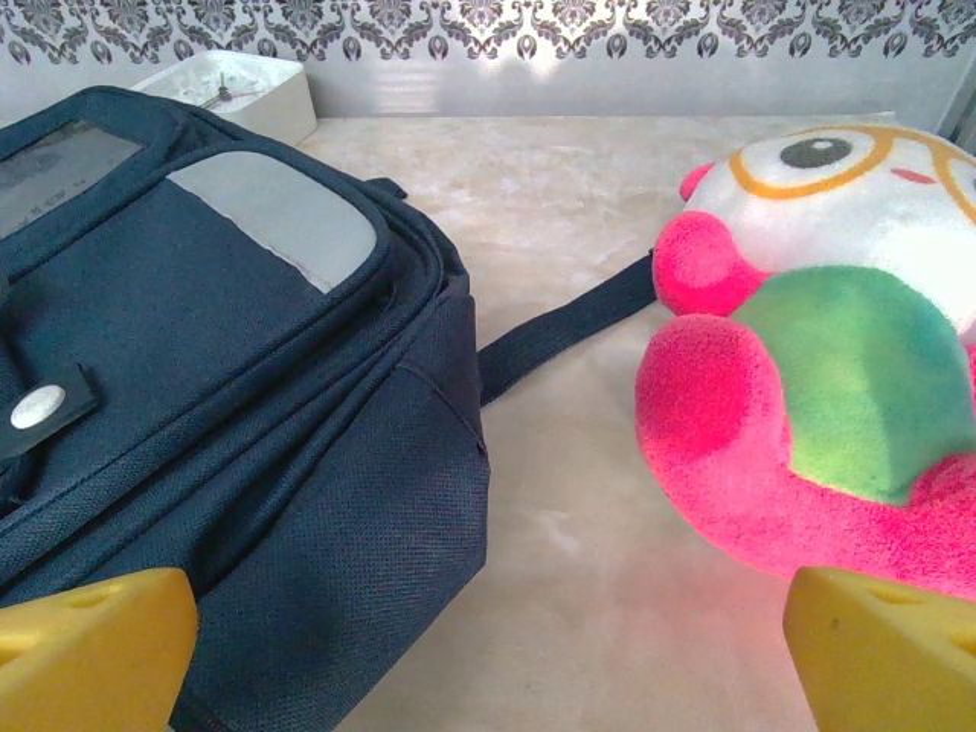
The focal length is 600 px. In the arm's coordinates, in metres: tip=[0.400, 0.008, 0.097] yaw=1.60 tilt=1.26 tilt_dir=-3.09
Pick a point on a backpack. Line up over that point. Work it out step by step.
Backpack: pixel (227, 382)
Where the gripper would land: below the picture
Offset right in the picture ≈ -0.067 m
Offset up in the picture ≈ 0.065 m
Picture right, in the arm's axes = (cos(yaw), sin(yaw)) = (cos(1.60), sin(1.60)) = (-0.029, 1.000)
Picture up, in the arm's axes = (-sin(yaw), cos(yaw)) = (-1.000, -0.029)
Move = offset right × picture right + offset up × picture up = -0.067 × (-0.029, 1.000) + 0.065 × (-1.000, -0.029) = (-0.063, -0.069) m
Goal = tip + move = (0.400, 0.008) + (-0.063, -0.069) = (0.337, -0.061) m
Distance to move = √((-0.063)² + (-0.069)²) = 0.093 m
Lined up before the move (within 0.02 m)? 0.093 ≥ 0.02, so no
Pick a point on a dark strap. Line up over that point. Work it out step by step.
Dark strap: pixel (557, 336)
Where the gripper would land: below the picture
Offset right in the picture ≈ 0.026 m
Offset up in the picture ≈ 0.154 m
Picture right, in the arm's axes = (cos(yaw), sin(yaw)) = (cos(1.60), sin(1.60)) = (-0.029, 1.000)
Picture up, in the arm's axes = (-sin(yaw), cos(yaw)) = (-1.000, -0.029)
Move = offset right × picture right + offset up × picture up = 0.026 × (-0.029, 1.000) + 0.154 × (-1.000, -0.029) = (-0.155, 0.022) m
Goal = tip + move = (0.400, 0.008) + (-0.155, 0.022) = (0.245, 0.030) m
Distance to move = √((-0.155)² + 0.022²) = 0.157 m
Lined up before the move (within 0.02 m)? 0.157 ≥ 0.02, so no
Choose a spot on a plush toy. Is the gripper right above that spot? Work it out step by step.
Plush toy: pixel (822, 397)
Where the gripper would land: below the picture
Offset right in the picture ≈ 0.081 m
Offset up in the picture ≈ 0.059 m
Picture right, in the arm's axes = (cos(yaw), sin(yaw)) = (cos(1.60), sin(1.60)) = (-0.029, 1.000)
Picture up, in the arm's axes = (-sin(yaw), cos(yaw)) = (-1.000, -0.029)
Move = offset right × picture right + offset up × picture up = 0.081 × (-0.029, 1.000) + 0.059 × (-1.000, -0.029) = (-0.061, 0.079) m
Goal = tip + move = (0.400, 0.008) + (-0.061, 0.079) = (0.339, 0.087) m
Distance to move = √((-0.061)² + 0.079²) = 0.100 m
Lined up (within 0.02 m)? 0.100 ≥ 0.02, so no
